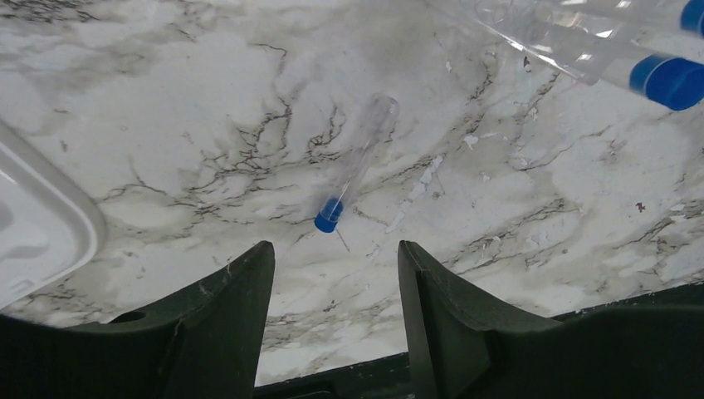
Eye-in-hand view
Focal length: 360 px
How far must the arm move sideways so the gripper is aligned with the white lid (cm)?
15.8 cm to the left
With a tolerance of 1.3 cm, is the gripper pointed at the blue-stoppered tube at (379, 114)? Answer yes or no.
no
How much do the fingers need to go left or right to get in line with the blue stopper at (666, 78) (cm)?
9.6 cm to the right
